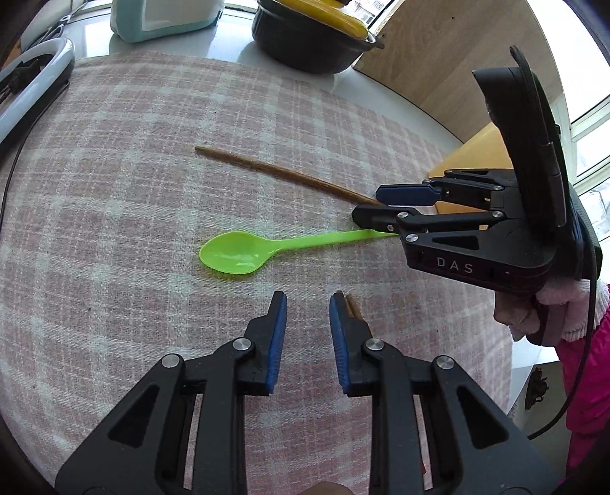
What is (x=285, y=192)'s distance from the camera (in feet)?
0.53

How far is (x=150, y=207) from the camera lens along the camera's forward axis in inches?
4.57

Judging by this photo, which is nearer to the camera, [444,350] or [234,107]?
[234,107]

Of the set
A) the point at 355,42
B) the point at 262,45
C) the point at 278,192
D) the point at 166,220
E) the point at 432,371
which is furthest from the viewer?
the point at 262,45

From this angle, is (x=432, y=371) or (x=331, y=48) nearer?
(x=432, y=371)

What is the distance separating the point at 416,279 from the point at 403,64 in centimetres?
37.4

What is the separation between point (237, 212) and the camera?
0.466ft

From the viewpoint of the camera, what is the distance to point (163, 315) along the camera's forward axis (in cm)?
10.3

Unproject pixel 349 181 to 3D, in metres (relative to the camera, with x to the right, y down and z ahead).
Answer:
(0.037, -0.053, 0.197)

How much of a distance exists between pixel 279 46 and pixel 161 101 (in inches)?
6.14

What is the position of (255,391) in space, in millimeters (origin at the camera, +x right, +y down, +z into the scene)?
(-16, 47, 62)

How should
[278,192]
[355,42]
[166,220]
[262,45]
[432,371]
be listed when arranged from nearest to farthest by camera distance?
[432,371] → [166,220] → [278,192] → [355,42] → [262,45]

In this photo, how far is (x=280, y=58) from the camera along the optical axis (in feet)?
0.72

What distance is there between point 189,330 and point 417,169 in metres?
0.29

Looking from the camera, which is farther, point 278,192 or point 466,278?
point 278,192

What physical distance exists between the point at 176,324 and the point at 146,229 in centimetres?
5.6

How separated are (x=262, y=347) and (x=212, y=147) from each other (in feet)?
0.45

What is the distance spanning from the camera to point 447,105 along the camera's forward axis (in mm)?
381

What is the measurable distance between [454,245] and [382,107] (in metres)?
0.28

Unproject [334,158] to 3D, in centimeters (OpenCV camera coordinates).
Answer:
(2.6, -7.4, 20.0)

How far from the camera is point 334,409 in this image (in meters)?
0.12

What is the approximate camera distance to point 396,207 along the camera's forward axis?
0.15 meters

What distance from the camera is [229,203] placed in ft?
0.46
